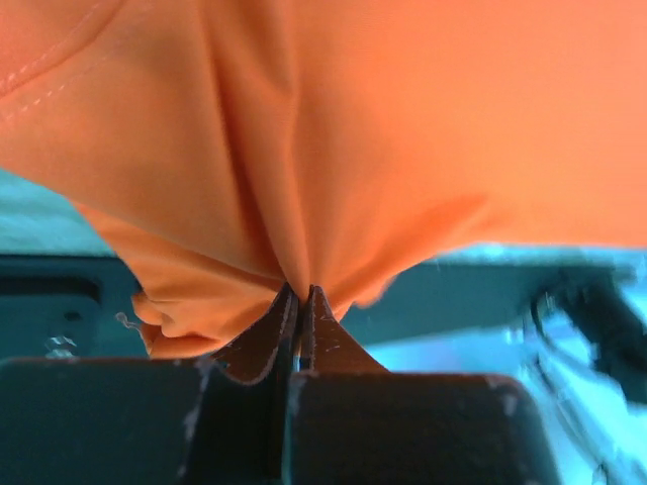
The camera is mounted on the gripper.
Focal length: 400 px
What lateral correction lines the TCP up with the orange cloth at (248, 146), in millimeters? Answer: Left by 19 millimetres
Does the TCP fall short of the orange cloth after 40 millimetres along its heading? Answer: No
